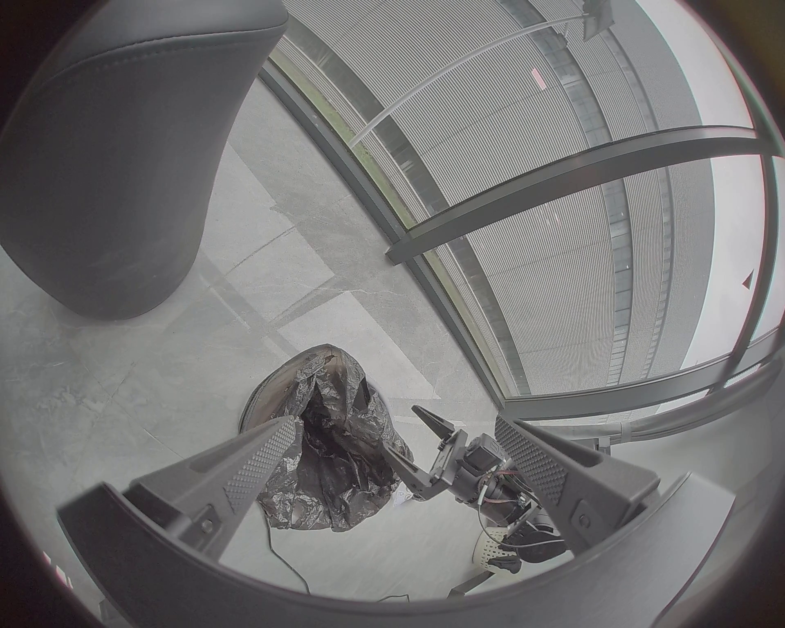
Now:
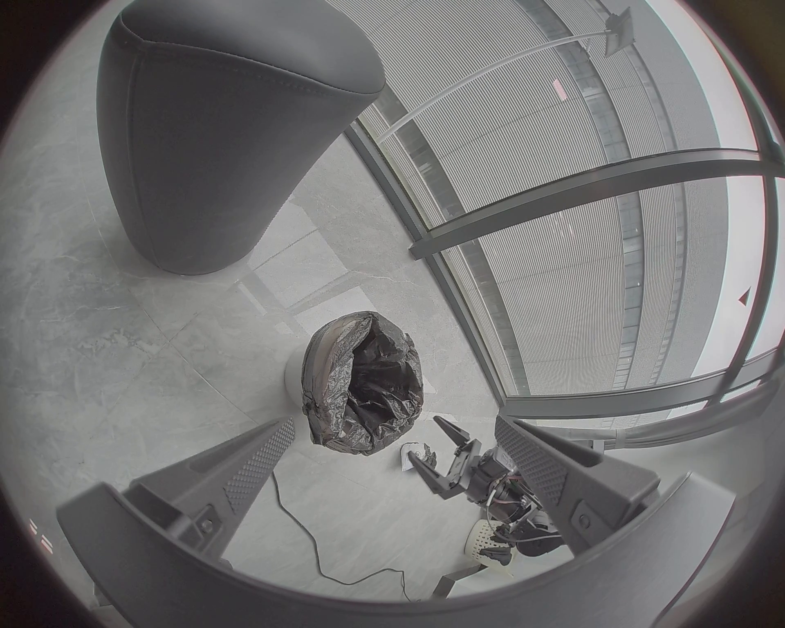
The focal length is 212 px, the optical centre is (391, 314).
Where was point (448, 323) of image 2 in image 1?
[436, 331]
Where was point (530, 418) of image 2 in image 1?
[531, 419]
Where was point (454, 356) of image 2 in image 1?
[445, 367]
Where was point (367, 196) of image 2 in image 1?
[332, 197]
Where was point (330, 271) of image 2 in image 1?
[287, 292]
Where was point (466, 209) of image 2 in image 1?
[450, 203]
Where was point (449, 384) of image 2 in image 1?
[441, 398]
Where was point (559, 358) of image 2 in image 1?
[559, 357]
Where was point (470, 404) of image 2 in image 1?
[467, 414]
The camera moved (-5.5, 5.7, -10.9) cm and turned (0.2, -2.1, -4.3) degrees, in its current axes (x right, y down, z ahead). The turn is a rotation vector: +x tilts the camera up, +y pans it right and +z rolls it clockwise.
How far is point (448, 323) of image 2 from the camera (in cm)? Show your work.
Same point in image 1: (436, 331)
Lens distortion: small
Corrected for the turn = (436, 331) rotated by (-0.2, 2.1, 4.3) degrees = (443, 336)
Parallax in y = 336 − 323 = 13 px
Pixels from centre = 336 − 314 = 22 px
Depth = (focal length × move down − pixels from centre × move ahead) ÷ parallax = (212 × 5.7 − 22 × (-10.9)) ÷ 13 = (1208.4 − (-239.8)) ÷ 13 = 1448.2 ÷ 13 = 111.4 cm
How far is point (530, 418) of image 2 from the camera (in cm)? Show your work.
Same point in image 1: (531, 419)
Lens distortion: too large to triangulate
Depth ≈ 137.6 cm
